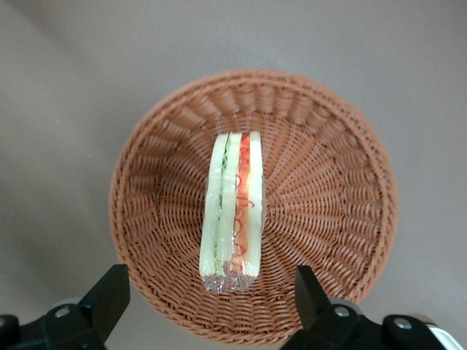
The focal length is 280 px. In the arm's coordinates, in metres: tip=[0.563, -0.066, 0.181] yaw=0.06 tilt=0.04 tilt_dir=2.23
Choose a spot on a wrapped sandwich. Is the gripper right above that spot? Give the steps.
Wrapped sandwich: pixel (233, 211)
Where the gripper would land: (221, 233)
Offset right in the image ≈ 0.010 m
Offset up in the image ≈ 0.014 m
Image right, in the arm's axes = (cos(yaw), sin(yaw)) = (cos(0.06), sin(0.06)) = (0.998, 0.060)
Image up, in the arm's axes = (-sin(yaw), cos(yaw)) = (-0.060, 0.998)
Move = offset right × image right + offset up × image up = 0.010 × (0.998, 0.060) + 0.014 × (-0.060, 0.998) = (0.009, 0.015) m
Target = tip + move = (0.563, -0.066) + (0.009, 0.015) = (0.572, -0.051) m
Distance to move = √(0.009² + 0.015²) = 0.017 m
Lined up (within 0.02 m)? 0.017 < 0.02, so yes
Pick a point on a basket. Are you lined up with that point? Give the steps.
Basket: pixel (321, 197)
Where the gripper would land: (221, 233)
Offset right in the image ≈ 0.107 m
Offset up in the image ≈ 0.008 m
Image right, in the arm's axes = (cos(yaw), sin(yaw)) = (cos(0.06), sin(0.06)) = (0.998, 0.060)
Image up, in the arm's axes = (-sin(yaw), cos(yaw)) = (-0.060, 0.998)
Move = offset right × image right + offset up × image up = 0.107 × (0.998, 0.060) + 0.008 × (-0.060, 0.998) = (0.106, 0.014) m
Target = tip + move = (0.563, -0.066) + (0.106, 0.014) = (0.669, -0.052) m
Distance to move = √(0.106² + 0.014²) = 0.107 m
Lined up (within 0.02 m)? 0.107 ≥ 0.02, so no
